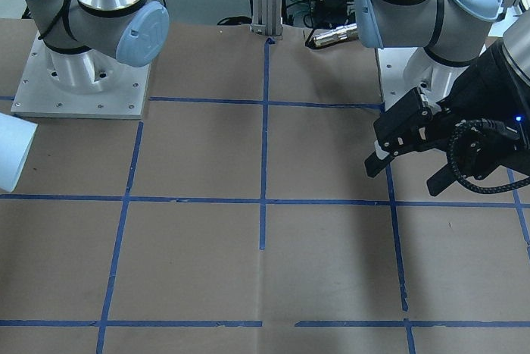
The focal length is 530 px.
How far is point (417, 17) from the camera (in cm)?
93.1
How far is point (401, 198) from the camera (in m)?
0.985
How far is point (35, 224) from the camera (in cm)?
92.5
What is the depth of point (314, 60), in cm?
115.1
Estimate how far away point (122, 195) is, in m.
0.964
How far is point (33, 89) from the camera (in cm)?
106.1
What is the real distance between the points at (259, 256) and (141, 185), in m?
0.268
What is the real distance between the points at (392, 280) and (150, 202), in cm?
45.5
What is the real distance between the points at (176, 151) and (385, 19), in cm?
45.5
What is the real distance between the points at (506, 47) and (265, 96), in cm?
71.7
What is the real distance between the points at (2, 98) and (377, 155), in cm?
88.8
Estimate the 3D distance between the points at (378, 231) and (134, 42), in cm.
52.6
